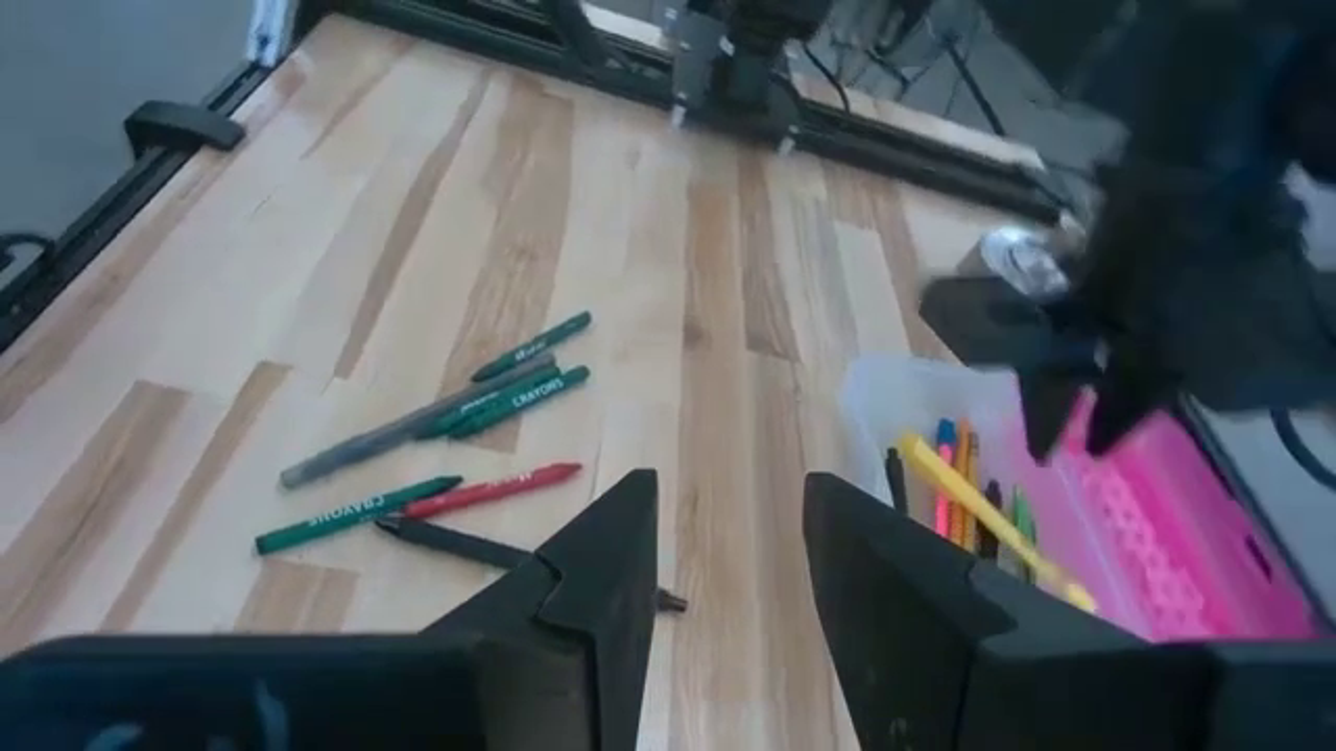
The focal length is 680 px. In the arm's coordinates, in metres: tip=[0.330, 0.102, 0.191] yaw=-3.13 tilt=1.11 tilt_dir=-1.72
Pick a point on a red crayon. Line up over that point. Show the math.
Red crayon: at (474, 493)
Where the gripper would land: below the image
Error right in the image ~ -0.044 m
Error up in the image ~ 0.114 m
Image right, in the arm's axes = (cos(yaw), sin(yaw)) = (cos(-3.13), sin(-3.13)) = (-1.000, -0.012)
Image up, in the arm's axes = (-sin(yaw), cos(yaw)) = (0.012, -1.000)
Move = error right * image right + error up * image up = -0.044 * (-1.000, -0.012) + 0.114 * (0.012, -1.000) = (0.045, -0.113) m
Goal = tip + move = (0.330, 0.102) + (0.045, -0.113) = (0.375, -0.011) m
Length of the move = sqrt(0.045**2 + (-0.113)**2) = 0.122 m
Lined up to begin with (within 0.02 m)? 0.122 >= 0.02, so no
